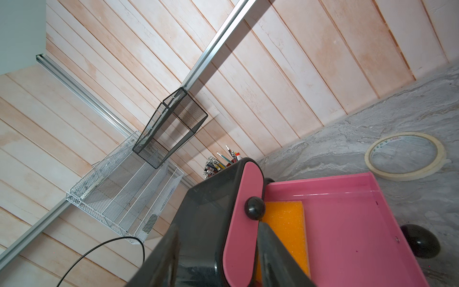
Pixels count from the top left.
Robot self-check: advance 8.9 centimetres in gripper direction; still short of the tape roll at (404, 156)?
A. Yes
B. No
A.
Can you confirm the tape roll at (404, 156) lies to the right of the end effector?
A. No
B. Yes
B.
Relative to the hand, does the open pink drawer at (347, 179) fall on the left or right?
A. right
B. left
A.
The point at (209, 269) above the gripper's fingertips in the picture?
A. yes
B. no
B.
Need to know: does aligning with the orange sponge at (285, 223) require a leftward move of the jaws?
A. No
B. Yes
A.
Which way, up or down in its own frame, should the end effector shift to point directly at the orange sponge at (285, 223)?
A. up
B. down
B.
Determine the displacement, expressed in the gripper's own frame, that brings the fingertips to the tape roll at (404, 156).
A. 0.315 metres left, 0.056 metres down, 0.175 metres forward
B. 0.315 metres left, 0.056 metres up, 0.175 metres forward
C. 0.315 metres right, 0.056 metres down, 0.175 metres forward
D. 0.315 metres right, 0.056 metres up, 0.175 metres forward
C.
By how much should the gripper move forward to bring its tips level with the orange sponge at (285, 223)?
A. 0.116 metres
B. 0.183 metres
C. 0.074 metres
A.
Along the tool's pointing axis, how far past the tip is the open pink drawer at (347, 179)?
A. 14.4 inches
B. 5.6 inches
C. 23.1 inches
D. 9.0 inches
B.
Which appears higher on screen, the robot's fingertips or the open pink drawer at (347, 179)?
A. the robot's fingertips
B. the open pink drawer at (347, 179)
B.
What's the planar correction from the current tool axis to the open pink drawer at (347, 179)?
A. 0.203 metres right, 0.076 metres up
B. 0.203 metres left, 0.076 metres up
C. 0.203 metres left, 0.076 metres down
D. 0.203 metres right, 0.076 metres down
D.
